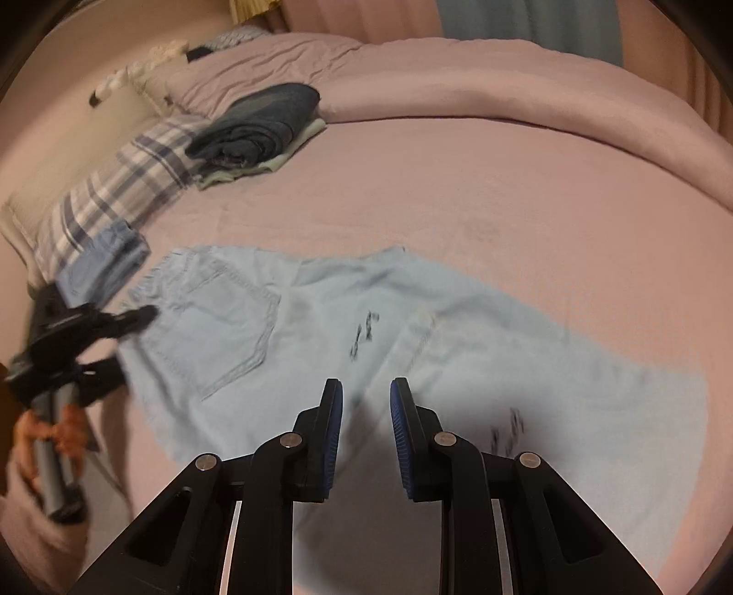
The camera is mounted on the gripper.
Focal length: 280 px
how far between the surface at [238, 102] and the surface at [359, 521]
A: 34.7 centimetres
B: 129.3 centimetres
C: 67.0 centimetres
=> C
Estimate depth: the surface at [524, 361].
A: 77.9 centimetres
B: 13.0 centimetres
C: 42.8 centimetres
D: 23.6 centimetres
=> B
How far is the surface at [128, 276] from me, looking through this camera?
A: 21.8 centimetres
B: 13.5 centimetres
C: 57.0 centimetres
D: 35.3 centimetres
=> D
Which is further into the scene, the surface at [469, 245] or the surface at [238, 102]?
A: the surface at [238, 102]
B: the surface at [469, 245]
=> A
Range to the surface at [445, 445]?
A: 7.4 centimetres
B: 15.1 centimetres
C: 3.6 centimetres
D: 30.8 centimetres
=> A
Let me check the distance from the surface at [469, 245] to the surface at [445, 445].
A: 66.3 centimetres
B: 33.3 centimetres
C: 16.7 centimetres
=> C
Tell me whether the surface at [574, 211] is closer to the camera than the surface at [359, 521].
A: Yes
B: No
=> B
